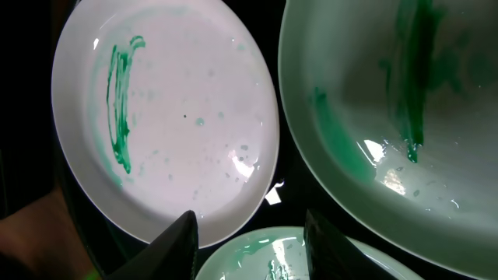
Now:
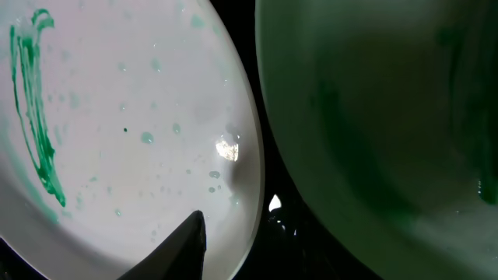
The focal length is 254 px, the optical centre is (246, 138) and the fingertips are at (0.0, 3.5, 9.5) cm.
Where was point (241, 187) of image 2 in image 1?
[261, 156]
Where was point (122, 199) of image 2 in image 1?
[175, 167]
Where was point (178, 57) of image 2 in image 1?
[229, 71]
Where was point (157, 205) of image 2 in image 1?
[203, 171]
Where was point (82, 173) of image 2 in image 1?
[147, 147]
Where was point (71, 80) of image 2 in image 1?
[150, 82]
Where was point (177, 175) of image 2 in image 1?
[218, 148]
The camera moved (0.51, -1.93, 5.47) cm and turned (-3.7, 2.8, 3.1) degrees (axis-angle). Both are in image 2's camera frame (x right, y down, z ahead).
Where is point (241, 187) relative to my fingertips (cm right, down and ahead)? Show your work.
Same point in image 1: (261, 156)
Lens distortion: small
Corrected for the turn = (261, 156) rotated by (3.7, -2.8, -3.1) degrees = (249, 139)
Shift in y = 139 - 187 = -48 px
Pixels from centre = 139 - 138 = 1 px
Depth = (focal length * move down - pixels from centre * move ahead) / shift = (254 * (-1.93) - 1 * 5.47) / (-48) = (-490.22 - 5.47) / (-48) = -495.69 / (-48) = 10.3 cm
Right of the camera = (x - centre x) * depth / focal length = (241 - 246) * 10.3 / 254 = -0.2 cm
Down from the camera = (y - centre y) * depth / focal length = (187 - 138) * 10.3 / 254 = 2.0 cm
Offset = (right, down, depth) - fingertips = (-0.2, 2.0, 10.3) - (0.0, 3.5, 9.5) = (-0.2, -1.5, 0.8) cm
If I closed now, would that point be between the fingertips? maybe
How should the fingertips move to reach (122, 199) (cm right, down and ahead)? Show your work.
Same point in image 1: (175, 167)
Lens distortion: small
Corrected for the turn = (175, 167) rotated by (3.7, -2.8, -3.1) degrees = (163, 155)
Shift in y = 155 - 199 = -44 px
Pixels from centre = 155 - 138 = 17 px
Depth = (focal length * move down - pixels from centre * move ahead) / shift = (254 * (-1.93) - 17 * 5.47) / (-44) = (-490.22 - 92.99) / (-44) = -583.21 / (-44) = 13.3 cm
Right of the camera = (x - centre x) * depth / focal length = (122 - 246) * 13.3 / 254 = -6.5 cm
Down from the camera = (y - centre y) * depth / focal length = (199 - 138) * 13.3 / 254 = 3.2 cm
Offset = (right, down, depth) - fingertips = (-6.5, 3.2, 13.3) - (0.0, 3.5, 9.5) = (-6.5, -0.3, 3.8) cm
If I closed now, would that point be between the fingertips? no
